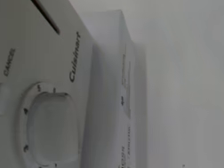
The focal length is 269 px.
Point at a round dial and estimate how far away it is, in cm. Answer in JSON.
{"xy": [46, 128], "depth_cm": 13.9}
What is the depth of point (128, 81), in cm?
26.4
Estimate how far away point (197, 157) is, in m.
0.245
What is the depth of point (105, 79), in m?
0.234
